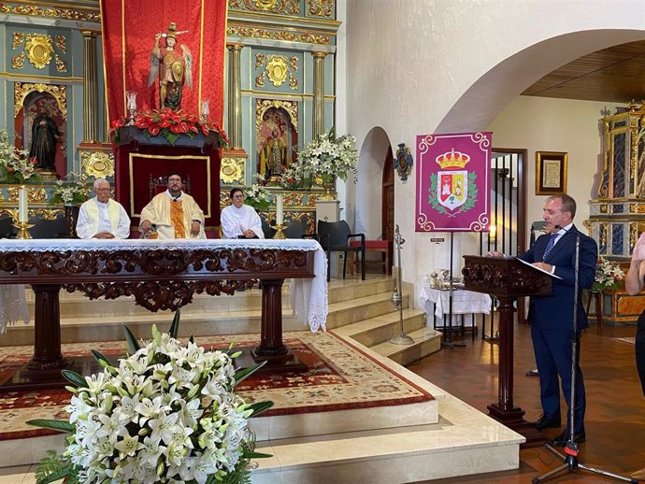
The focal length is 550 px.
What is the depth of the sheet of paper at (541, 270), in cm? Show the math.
Endpoints: (516, 257), (561, 279)
True size ~ 31.4 cm
Size in the image = sqrt((561 - 516)**2 + (279 - 257)**2) = 50 px
Depth = focal length * true size / size in the image = 550 * 31.4 / 50 = 345.4 cm
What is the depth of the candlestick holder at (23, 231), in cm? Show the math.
Endpoints: (16, 225), (33, 225)
True size ~ 12.6 cm
Size in the image = 33 - 16 = 17 px
Depth = focal length * true size / size in the image = 550 * 12.6 / 17 = 407.6 cm
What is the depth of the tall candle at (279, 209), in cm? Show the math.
Endpoints: (279, 194), (279, 225)
True size ~ 25.7 cm
Size in the image = 225 - 194 = 31 px
Depth = focal length * true size / size in the image = 550 * 25.7 / 31 = 456.0 cm
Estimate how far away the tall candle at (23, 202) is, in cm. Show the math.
Endpoints: (22, 185), (23, 223)
True size ~ 27.5 cm
Size in the image = sqrt((23 - 22)**2 + (223 - 185)**2) = 38 px
Depth = focal length * true size / size in the image = 550 * 27.5 / 38 = 398.0 cm
